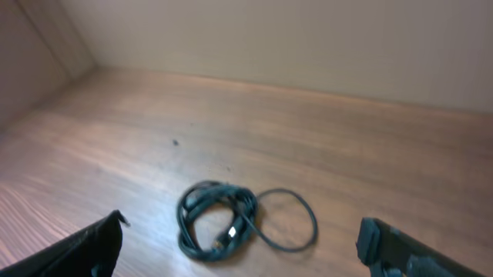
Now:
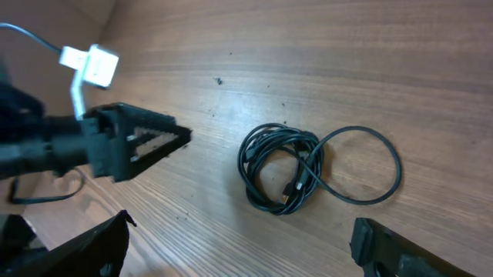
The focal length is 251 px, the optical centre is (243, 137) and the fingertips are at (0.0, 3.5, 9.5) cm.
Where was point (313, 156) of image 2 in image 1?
[249, 208]
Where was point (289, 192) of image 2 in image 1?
[221, 239]
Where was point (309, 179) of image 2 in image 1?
[243, 227]
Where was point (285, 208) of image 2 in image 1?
[216, 254]
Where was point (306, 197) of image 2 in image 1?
[238, 245]
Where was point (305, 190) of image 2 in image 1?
[238, 238]
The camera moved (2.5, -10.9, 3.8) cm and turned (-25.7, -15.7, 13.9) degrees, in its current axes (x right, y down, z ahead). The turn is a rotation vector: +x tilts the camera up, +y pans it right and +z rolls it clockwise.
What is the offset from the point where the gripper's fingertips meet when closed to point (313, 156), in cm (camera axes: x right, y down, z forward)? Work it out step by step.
Match in image 1: (249, 208)
Lens distortion: small
Without the rotation = (249, 208) rotated by (25.7, 15.7, -13.9) degrees = (323, 82)
Shift in y = 82 - 156 = -74 px
Pixels from centre = 82 - 137 = -55 px
Depth = (focal length * move down - pixels from centre * move ahead) / shift = (251 * (-10.9) - (-55) * 3.8) / (-74) = (-2735.9 - (-209)) / (-74) = -2526.9 / (-74) = 34.1 cm
Right of the camera = (x - centre x) * depth / focal length = (313 - 243) * 34.1 / 251 = 9.5 cm
Down from the camera = (y - centre y) * depth / focal length = (156 - 137) * 34.1 / 251 = 2.6 cm
From the fingertips = (right, down, depth) - fingertips = (9.5, 2.6, 34.1) - (0.0, 3.5, 9.5) = (9.5, -0.9, 24.6) cm
If I closed now, would that point be between the fingertips? no
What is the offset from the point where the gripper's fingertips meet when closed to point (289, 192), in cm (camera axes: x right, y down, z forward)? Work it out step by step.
Match in image 1: (221, 239)
Lens distortion: small
Without the rotation = (221, 239) rotated by (25.7, 15.7, -13.9) degrees = (301, 116)
Shift in y = 116 - 192 = -76 px
Pixels from centre = 116 - 137 = -21 px
Depth = (focal length * move down - pixels from centre * move ahead) / shift = (251 * (-10.9) - (-21) * 3.8) / (-76) = (-2735.9 - (-79.8)) / (-76) = -2656.1 / (-76) = 34.9 cm
Right of the camera = (x - centre x) * depth / focal length = (289 - 243) * 34.9 / 251 = 6.4 cm
Down from the camera = (y - centre y) * depth / focal length = (192 - 137) * 34.9 / 251 = 7.6 cm
From the fingertips = (right, down, depth) - fingertips = (6.4, 7.6, 34.9) - (0.0, 3.5, 9.5) = (6.4, 4.1, 25.4) cm
If I closed now, would that point be between the fingertips? no
